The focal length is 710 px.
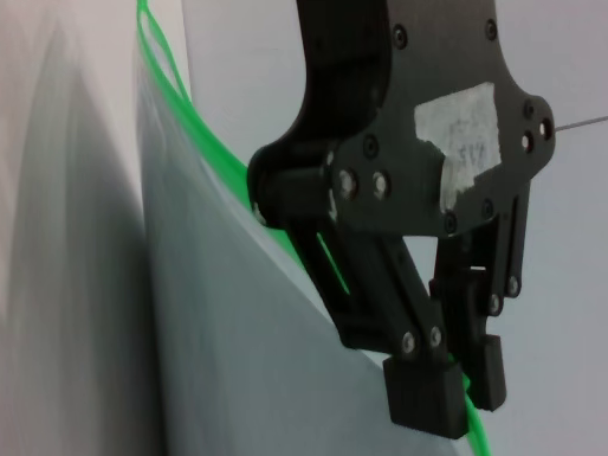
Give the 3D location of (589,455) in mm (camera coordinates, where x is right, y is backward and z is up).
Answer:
(167, -418, -133)

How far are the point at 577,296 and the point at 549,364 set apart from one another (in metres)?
0.052

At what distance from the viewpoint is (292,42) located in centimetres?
63.8

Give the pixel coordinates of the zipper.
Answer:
(199,120)

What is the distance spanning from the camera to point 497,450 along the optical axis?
1.410 feet

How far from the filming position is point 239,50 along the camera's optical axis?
2.118ft

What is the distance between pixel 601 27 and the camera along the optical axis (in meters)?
0.571

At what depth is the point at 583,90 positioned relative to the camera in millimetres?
551

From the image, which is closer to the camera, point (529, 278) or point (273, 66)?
point (529, 278)

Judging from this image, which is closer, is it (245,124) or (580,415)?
(580,415)

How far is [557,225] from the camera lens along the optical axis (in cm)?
50.1

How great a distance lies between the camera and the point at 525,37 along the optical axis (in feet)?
1.920

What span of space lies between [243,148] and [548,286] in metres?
0.265

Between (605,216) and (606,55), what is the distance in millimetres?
143

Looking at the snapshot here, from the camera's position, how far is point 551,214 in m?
0.506

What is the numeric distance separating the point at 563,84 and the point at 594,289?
0.174m

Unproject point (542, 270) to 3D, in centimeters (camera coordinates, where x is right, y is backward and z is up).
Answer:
(16.2, -48.5, -2.9)
